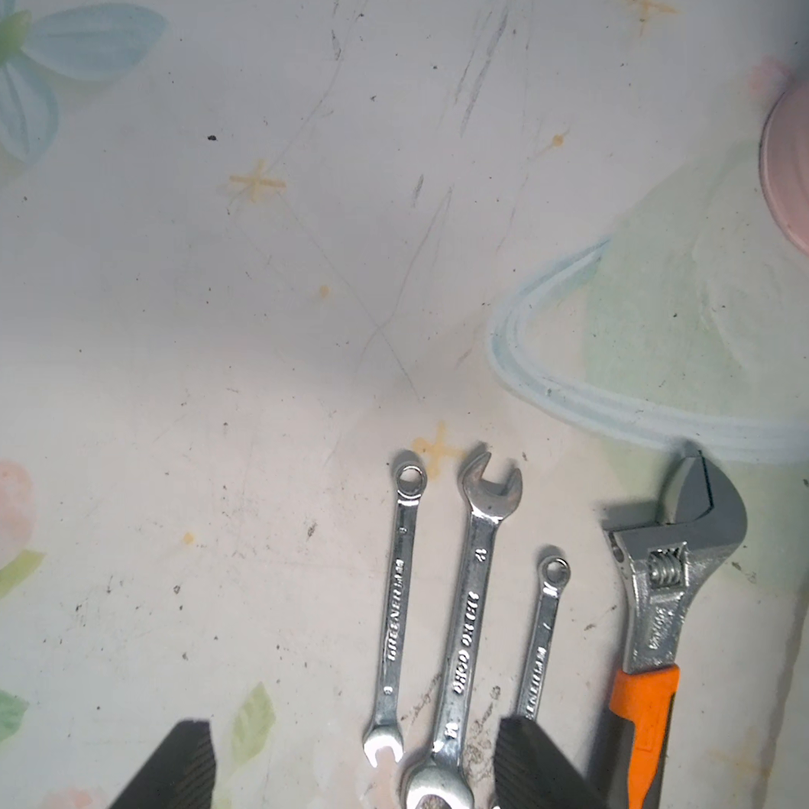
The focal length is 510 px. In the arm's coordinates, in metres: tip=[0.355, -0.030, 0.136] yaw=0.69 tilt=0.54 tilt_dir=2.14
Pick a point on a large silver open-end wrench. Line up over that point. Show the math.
Large silver open-end wrench: pixel (438, 778)
Where the gripper would land: (335, 571)
Gap right in the image ~ 0.043 m
Gap up in the image ~ -0.081 m
Image right, in the arm's axes = (cos(yaw), sin(yaw)) = (cos(0.69), sin(0.69)) = (0.771, 0.637)
Image up, in the arm's axes = (-sin(yaw), cos(yaw)) = (-0.637, 0.771)
Move = gap right * image right + gap up * image up = 0.043 * (0.771, 0.637) + (-0.081) * (-0.637, 0.771) = (0.085, -0.035) m
New position = tip + move = (0.355, -0.030) + (0.085, -0.035) = (0.440, -0.065) m
Length of the move = sqrt(0.085**2 + (-0.035)**2) = 0.092 m
Lined up to begin with (within 0.02 m)? 0.092 >= 0.02, so no
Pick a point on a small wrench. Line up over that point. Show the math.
Small wrench: pixel (381, 737)
Where the gripper would land: (335, 571)
Gap right in the image ~ 0.020 m
Gap up in the image ~ -0.066 m
Image right, in the arm's axes = (cos(yaw), sin(yaw)) = (cos(0.69), sin(0.69)) = (0.771, 0.637)
Image up, in the arm's axes = (-sin(yaw), cos(yaw)) = (-0.637, 0.771)
Move = gap right * image right + gap up * image up = 0.020 * (0.771, 0.637) + (-0.066) * (-0.637, 0.771) = (0.057, -0.038) m
New position = tip + move = (0.355, -0.030) + (0.057, -0.038) = (0.412, -0.068) m
Length of the move = sqrt(0.057**2 + (-0.038)**2) = 0.069 m
Lined up to begin with (within 0.02 m)? 0.069 >= 0.02, so no
